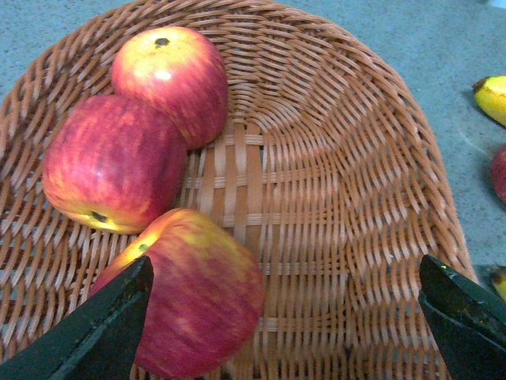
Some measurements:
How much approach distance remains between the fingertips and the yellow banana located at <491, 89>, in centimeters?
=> about 21.0 centimeters
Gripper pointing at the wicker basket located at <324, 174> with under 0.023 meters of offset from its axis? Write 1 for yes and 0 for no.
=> 0
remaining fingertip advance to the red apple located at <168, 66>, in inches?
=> about 4.1 inches
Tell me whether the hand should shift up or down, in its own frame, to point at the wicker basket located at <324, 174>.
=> down
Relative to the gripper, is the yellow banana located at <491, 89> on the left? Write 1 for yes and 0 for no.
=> 0
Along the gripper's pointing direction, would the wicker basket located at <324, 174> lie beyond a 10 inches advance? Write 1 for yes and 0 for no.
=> 0
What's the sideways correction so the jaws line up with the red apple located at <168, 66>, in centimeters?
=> left 5.5 centimeters
